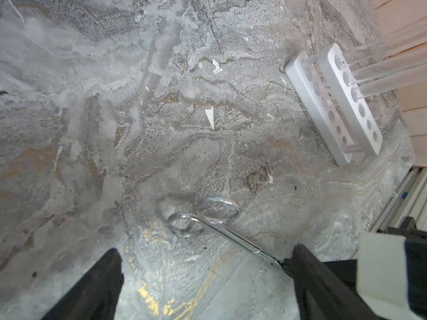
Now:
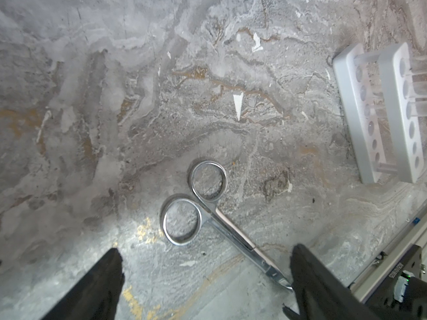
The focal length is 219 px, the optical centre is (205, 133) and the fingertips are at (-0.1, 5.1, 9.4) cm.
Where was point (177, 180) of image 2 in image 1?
[170, 186]
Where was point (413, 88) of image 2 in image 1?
[352, 76]
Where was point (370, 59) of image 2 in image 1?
[313, 61]
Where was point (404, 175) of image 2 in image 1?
[367, 150]
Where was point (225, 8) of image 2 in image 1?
[185, 46]
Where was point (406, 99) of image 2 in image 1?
[349, 86]
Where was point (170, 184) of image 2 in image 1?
[165, 190]
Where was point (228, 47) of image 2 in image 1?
[193, 73]
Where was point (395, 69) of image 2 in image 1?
[331, 65]
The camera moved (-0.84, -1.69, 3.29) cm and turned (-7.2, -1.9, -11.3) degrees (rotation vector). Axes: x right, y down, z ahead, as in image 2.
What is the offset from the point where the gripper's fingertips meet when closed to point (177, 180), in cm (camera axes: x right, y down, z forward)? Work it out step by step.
Same point in image 1: (170, 186)
Lens distortion: small
Without the rotation = (170, 186) rotated by (7.2, 1.9, 11.3) degrees = (171, 151)
Parallax in y = 151 - 180 = -29 px
Pixels from centre = 151 - 133 = 18 px
Depth = (focal length · move down - pixels from centre · move ahead) / parallax = (219 · (-1.69) - 18 · 3.29) / (-29) = (-370.11 - 59.22) / (-29) = -429.33 / (-29) = 14.8 cm
Right of the camera ≈ -1.9 cm
Down from the camera ≈ 3.0 cm
From the fingertips = (right, down, depth) - fingertips = (-1.9, 3.0, 14.8) - (-0.1, 5.1, 9.4) = (-1.8, -2.1, 5.4) cm
Would closing now pinch that exact spot? no
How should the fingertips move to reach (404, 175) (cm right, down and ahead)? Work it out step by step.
Same point in image 1: (367, 150)
Lens distortion: small
Without the rotation = (367, 150) rotated by (7.2, 1.9, 11.3) degrees = (373, 155)
Parallax in x = 373 - 404 = -31 px
Pixels from centre = 373 - 205 = 168 px
Depth = (focal length · move right - pixels from centre · move ahead) / parallax = (219 · (-0.84) - 168 · 3.29) / (-31) = (-183.96 - 552.72) / (-31) = -736.68 / (-31) = 23.8 cm
Right of the camera ≈ 21.6 cm
Down from the camera ≈ 4.3 cm
From the fingertips = (right, down, depth) - fingertips = (21.6, 4.3, 23.8) - (-0.1, 5.1, 9.4) = (21.7, -0.8, 14.4) cm
Would closing now pinch that exact spot? no
